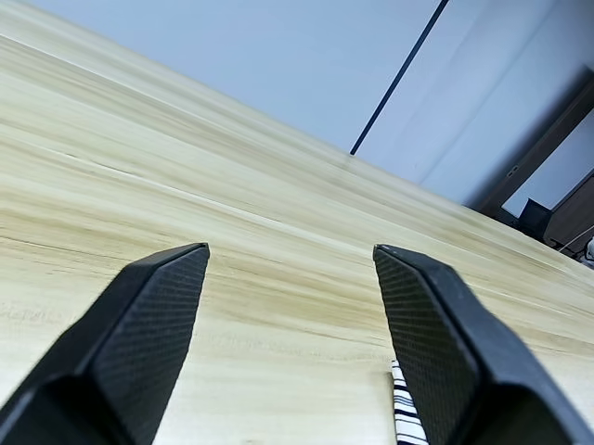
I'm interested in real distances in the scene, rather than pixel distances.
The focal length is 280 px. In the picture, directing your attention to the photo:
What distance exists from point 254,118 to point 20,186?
21.16 inches

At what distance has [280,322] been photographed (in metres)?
0.21

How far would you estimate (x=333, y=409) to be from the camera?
178mm

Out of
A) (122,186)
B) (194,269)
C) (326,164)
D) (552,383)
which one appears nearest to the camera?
(552,383)

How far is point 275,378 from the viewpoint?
0.18 meters

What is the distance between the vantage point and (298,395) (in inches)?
6.89

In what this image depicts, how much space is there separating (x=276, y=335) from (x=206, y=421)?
0.07m

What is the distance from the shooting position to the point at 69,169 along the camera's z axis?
23.9cm

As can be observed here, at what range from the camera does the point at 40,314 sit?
0.473ft

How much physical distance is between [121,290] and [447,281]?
0.249ft

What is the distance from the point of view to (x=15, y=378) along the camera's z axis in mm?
119

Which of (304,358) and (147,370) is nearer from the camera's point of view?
(147,370)

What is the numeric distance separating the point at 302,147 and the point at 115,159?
441 millimetres

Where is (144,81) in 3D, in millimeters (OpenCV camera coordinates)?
(-278, -283, 509)

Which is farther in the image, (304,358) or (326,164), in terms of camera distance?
(326,164)

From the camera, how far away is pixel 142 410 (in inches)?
2.41

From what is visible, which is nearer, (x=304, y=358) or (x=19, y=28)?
(x=304, y=358)

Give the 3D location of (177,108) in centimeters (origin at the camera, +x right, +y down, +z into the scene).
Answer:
(-20.5, -22.1, 48.0)

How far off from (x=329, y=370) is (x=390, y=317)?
13.1 cm

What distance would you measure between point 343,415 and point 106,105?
439mm

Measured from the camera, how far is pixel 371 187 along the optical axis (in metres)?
0.66

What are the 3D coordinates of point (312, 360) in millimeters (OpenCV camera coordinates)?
(10, 87, 200)

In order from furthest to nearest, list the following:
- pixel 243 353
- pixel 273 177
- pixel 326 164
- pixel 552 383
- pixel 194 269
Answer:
pixel 326 164, pixel 273 177, pixel 243 353, pixel 194 269, pixel 552 383
